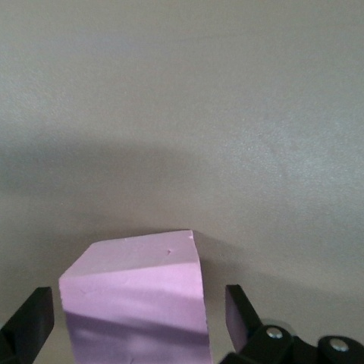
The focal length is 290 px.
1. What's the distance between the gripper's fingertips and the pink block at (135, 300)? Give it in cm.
4.0
